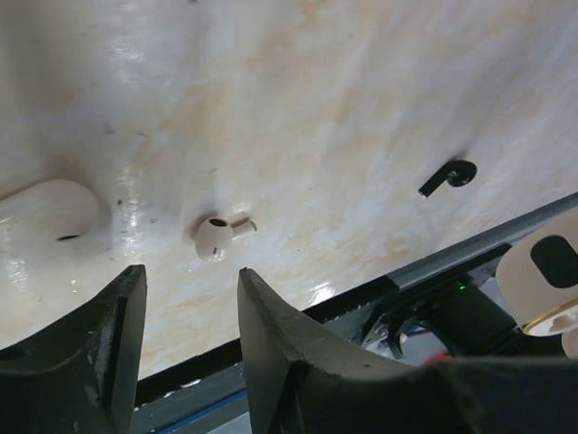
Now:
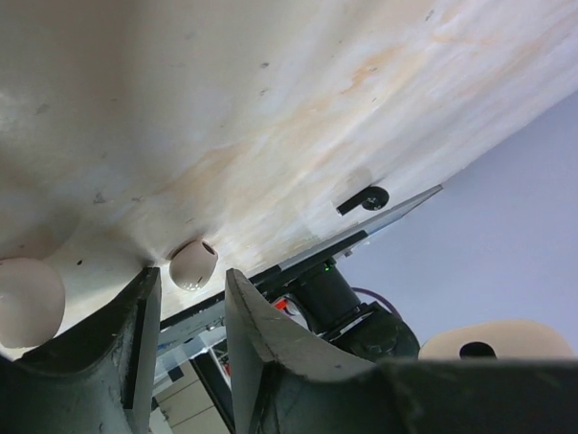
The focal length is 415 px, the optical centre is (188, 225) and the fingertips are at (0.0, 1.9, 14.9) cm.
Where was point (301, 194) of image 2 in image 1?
[343, 158]
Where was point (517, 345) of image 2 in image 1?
out of view
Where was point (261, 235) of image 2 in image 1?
[322, 212]
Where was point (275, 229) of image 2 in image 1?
[338, 207]
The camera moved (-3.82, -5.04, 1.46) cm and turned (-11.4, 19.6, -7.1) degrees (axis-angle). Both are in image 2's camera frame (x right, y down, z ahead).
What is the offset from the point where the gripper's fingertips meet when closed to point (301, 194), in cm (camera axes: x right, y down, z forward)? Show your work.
Match in image 1: (343, 158)
Lens distortion: small
Corrected for the turn = (343, 158) rotated by (11.4, -19.6, 7.1) degrees = (210, 88)
Parallax in y = 88 − 194 = -106 px
Pixels from centre = 88 − 225 = -137 px
Depth = (focal length × move down − pixels from centre × move ahead) ÷ parallax = (415 × (-5.04) − (-137) × 1.46) ÷ (-106) = (-2091.6 − (-200.02)) ÷ (-106) = -1891.58 ÷ (-106) = 17.8 cm
Right of the camera = (x − centre x) × depth ÷ focal length = (301 − 188) × 17.8 ÷ 415 = 4.8 cm
Down from the camera = (y − centre y) × depth ÷ focal length = (194 − 225) × 17.8 ÷ 415 = -1.3 cm
Offset = (right, down, depth) − fingertips = (4.8, -1.3, 17.8) − (0.0, 1.9, 14.9) = (4.8, -3.2, 2.9) cm
Between the fingers? no
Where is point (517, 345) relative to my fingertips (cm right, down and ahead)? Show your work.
Match in image 1: out of view, so can't triangulate
Depth ≈ 15.6 cm
Right of the camera ≈ 12.5 cm
Down from the camera ≈ 4.6 cm
Offset = (right, down, depth) − fingertips = (12.5, 4.6, 15.6) − (0.0, 1.9, 14.9) = (12.5, 2.7, 0.7) cm
Between the fingers? no
